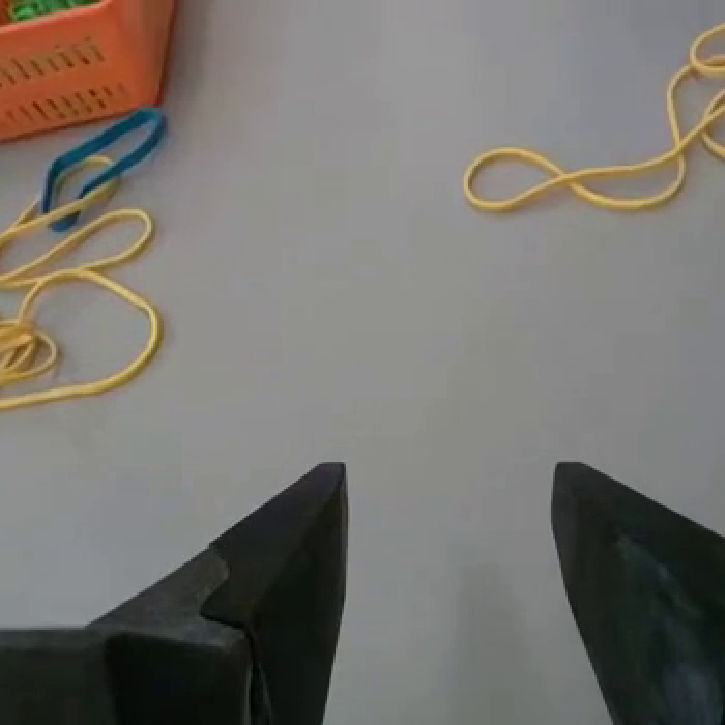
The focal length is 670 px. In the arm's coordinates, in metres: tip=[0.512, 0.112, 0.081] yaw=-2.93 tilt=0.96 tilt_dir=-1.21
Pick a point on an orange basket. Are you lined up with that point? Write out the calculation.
Orange basket: at (42, 73)
Spot straight below the gripper: (489, 621)
Error right in the picture ≈ -0.173 m
Error up in the picture ≈ 0.229 m
Picture right, in the arm's axes = (cos(yaw), sin(yaw)) = (cos(-2.93), sin(-2.93)) = (-0.978, -0.210)
Picture up, in the arm's axes = (-sin(yaw), cos(yaw)) = (0.210, -0.978)
Move = error right × picture right + error up × picture up = -0.173 × (-0.978, -0.210) + 0.229 × (0.210, -0.978) = (0.217, -0.188) m
Goal = tip + move = (0.512, 0.112) + (0.217, -0.188) = (0.729, -0.076) m
Length of the move = √(0.217² + (-0.188)²) = 0.287 m
Lined up (within 0.02 m)? 0.287 ≥ 0.02, so no
